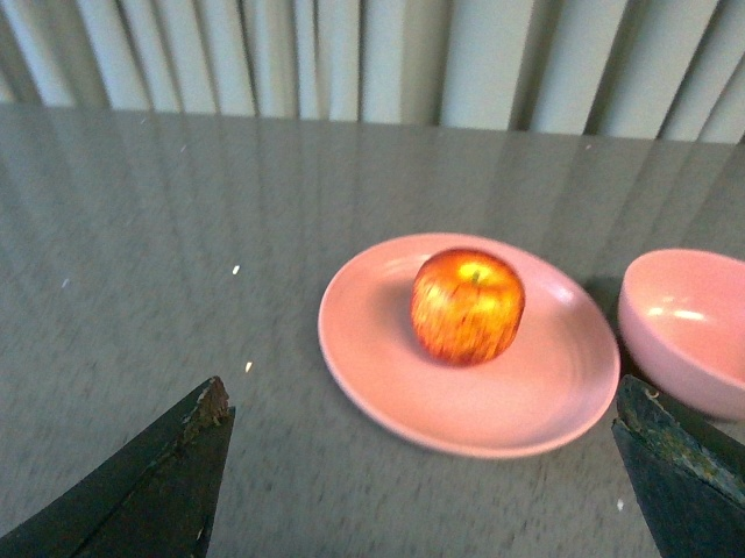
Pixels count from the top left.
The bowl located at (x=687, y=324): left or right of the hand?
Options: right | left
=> right
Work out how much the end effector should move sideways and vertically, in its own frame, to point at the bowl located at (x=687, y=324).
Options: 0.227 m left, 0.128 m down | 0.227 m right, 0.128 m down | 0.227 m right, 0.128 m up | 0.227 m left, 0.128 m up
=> 0.227 m right, 0.128 m down
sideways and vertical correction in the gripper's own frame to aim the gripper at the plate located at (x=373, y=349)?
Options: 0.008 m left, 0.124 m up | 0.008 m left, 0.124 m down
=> 0.008 m left, 0.124 m down
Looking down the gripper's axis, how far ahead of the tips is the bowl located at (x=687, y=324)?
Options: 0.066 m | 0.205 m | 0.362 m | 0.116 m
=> 0.205 m
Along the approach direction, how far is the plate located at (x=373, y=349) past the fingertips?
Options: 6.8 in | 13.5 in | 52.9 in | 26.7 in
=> 6.8 in
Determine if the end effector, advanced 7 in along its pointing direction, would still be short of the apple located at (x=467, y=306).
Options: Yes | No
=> No
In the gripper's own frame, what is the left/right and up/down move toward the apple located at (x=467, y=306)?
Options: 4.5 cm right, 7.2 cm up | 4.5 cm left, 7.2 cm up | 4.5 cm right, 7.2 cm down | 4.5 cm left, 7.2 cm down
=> 4.5 cm right, 7.2 cm down
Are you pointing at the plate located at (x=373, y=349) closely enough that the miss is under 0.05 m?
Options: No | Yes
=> No
